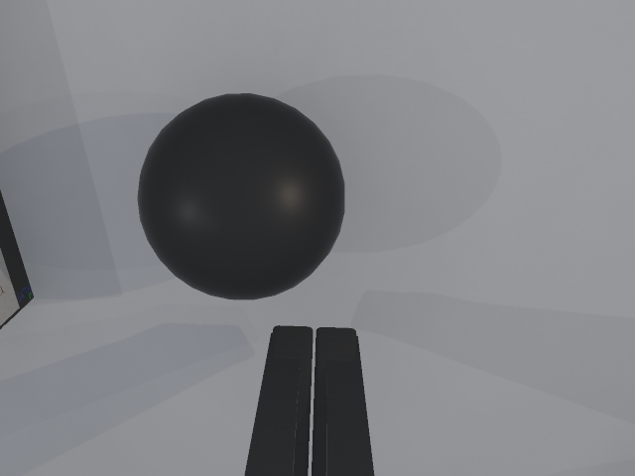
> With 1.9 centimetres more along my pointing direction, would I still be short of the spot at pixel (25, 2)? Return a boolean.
True
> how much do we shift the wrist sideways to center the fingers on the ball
About 1.2 centimetres to the left.
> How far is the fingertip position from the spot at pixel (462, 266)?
I estimate 3.9 centimetres.
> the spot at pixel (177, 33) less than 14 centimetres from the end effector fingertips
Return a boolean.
True
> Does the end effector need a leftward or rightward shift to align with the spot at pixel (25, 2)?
The spot at pixel (25, 2)? left.
